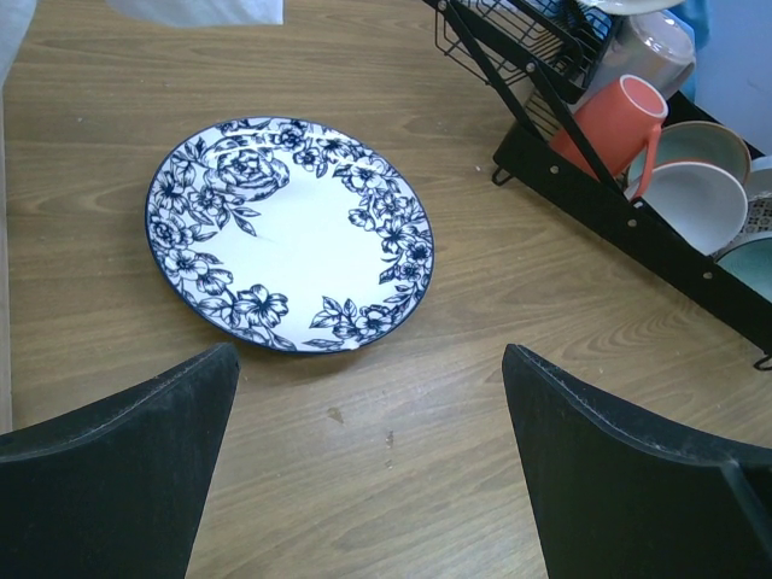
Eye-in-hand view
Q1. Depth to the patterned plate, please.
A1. The distance between the lens and the patterned plate is 36.5 cm.

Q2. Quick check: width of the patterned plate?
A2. To fit around the patterned plate, the fingers should spread 21.1 cm.

